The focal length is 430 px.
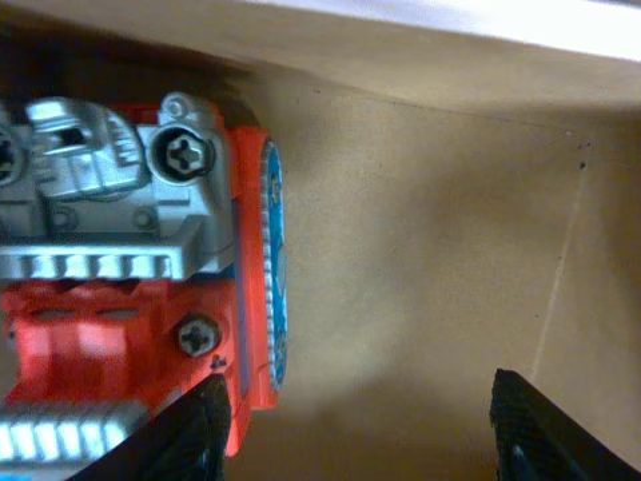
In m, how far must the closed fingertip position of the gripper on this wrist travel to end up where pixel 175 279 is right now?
0.045

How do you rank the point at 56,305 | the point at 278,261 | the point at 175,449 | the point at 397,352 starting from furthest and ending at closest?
the point at 397,352, the point at 278,261, the point at 56,305, the point at 175,449

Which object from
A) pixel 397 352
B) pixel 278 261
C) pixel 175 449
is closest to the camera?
pixel 175 449

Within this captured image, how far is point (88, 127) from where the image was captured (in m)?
0.094

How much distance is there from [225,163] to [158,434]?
0.060 m

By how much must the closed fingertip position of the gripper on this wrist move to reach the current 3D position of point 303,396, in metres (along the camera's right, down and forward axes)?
(-0.012, 0.027, 0.079)

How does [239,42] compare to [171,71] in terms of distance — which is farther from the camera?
[171,71]

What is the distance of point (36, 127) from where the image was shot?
93 millimetres

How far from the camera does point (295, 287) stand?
0.164 metres

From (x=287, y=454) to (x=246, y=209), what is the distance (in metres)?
0.114

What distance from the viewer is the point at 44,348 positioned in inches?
3.72

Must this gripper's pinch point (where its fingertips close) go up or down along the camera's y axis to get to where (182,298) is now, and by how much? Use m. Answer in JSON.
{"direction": "up", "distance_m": 0.021}

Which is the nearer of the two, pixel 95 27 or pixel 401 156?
pixel 95 27

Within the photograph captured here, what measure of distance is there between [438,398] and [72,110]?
154 mm

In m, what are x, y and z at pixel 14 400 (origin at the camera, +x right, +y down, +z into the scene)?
(-0.062, 0.033, 0.092)

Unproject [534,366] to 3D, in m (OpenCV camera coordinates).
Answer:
(0.084, 0.050, 0.165)

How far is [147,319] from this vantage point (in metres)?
0.096

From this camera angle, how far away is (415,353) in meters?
0.167

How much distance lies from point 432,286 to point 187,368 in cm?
9.3

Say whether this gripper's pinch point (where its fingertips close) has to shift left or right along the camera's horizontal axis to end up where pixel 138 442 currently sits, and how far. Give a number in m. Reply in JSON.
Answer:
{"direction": "left", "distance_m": 0.034}

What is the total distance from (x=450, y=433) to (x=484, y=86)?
13.8 cm

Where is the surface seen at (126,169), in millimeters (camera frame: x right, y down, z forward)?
(-42, -15, 96)

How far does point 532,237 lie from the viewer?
0.504 feet

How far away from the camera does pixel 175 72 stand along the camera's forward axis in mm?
150

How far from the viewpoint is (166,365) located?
0.102m

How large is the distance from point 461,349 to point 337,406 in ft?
0.179

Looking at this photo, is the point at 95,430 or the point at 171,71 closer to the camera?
the point at 95,430
